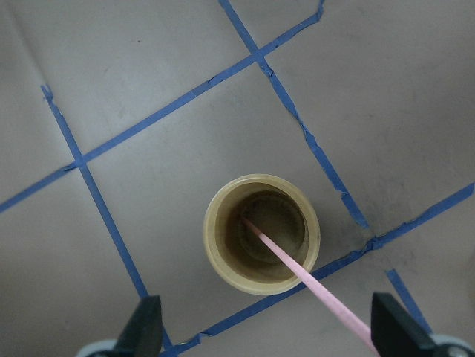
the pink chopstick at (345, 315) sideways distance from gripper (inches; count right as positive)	1.7
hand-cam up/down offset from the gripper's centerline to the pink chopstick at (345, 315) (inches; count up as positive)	-0.6
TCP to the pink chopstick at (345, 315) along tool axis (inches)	0.7
